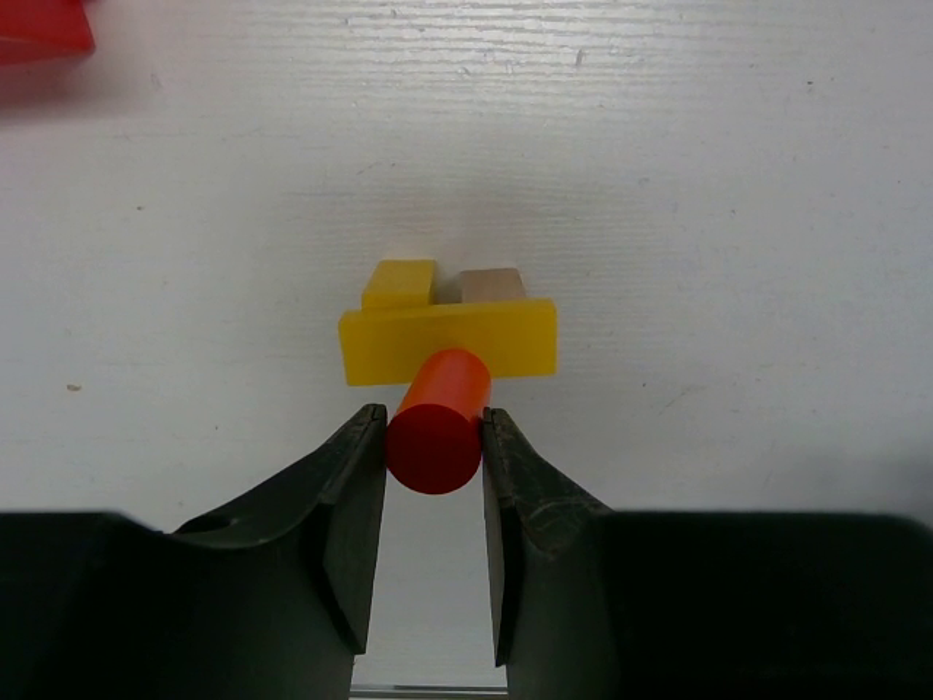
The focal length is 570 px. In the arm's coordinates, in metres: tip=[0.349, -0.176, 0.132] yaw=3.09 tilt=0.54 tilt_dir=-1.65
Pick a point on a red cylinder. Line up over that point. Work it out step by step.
Red cylinder: pixel (436, 420)
Spot straight below the gripper: (434, 419)
Error right in the image: about 0.001 m
Error up in the image: about 0.007 m
Image right, in the arm's axes = (cos(yaw), sin(yaw)) = (cos(3.09), sin(3.09)) = (-0.999, 0.052)
Image up, in the arm's axes = (-sin(yaw), cos(yaw)) = (-0.052, -0.999)
Move = error right * image right + error up * image up = 0.001 * (-0.999, 0.052) + 0.007 * (-0.052, -0.999) = (-0.001, -0.007) m
New position = tip + move = (0.349, -0.176) + (-0.001, -0.007) = (0.348, -0.183) m
Distance to move = sqrt((-0.001)^2 + (-0.007)^2) = 0.007 m
Lined up before moving (within 0.02 m)? 0.007 < 0.02, so yes
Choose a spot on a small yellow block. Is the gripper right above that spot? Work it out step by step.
Small yellow block: pixel (400, 280)
Spot straight below the gripper: (434, 419)
Error right in the image: about -0.016 m
Error up in the image: about 0.018 m
Image right, in the arm's axes = (cos(yaw), sin(yaw)) = (cos(3.09), sin(3.09)) = (-0.999, 0.052)
Image up, in the arm's axes = (-sin(yaw), cos(yaw)) = (-0.052, -0.999)
Move = error right * image right + error up * image up = -0.016 * (-0.999, 0.052) + 0.018 * (-0.052, -0.999) = (0.015, -0.019) m
New position = tip + move = (0.349, -0.176) + (0.015, -0.019) = (0.364, -0.195) m
Distance to move = sqrt(0.015^2 + (-0.019)^2) = 0.024 m
Lined up (within 0.02 m)? 0.024 >= 0.02, so no
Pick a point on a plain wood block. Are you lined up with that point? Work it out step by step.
Plain wood block: pixel (492, 283)
Spot straight below the gripper: (434, 419)
Error right in the image: about 0.020 m
Error up in the image: about 0.015 m
Image right, in the arm's axes = (cos(yaw), sin(yaw)) = (cos(3.09), sin(3.09)) = (-0.999, 0.052)
Image up, in the arm's axes = (-sin(yaw), cos(yaw)) = (-0.052, -0.999)
Move = error right * image right + error up * image up = 0.020 * (-0.999, 0.052) + 0.015 * (-0.052, -0.999) = (-0.021, -0.014) m
New position = tip + move = (0.349, -0.176) + (-0.021, -0.014) = (0.328, -0.190) m
Distance to move = sqrt((-0.021)^2 + (-0.014)^2) = 0.025 m
Lined up (within 0.02 m)? 0.025 >= 0.02, so no
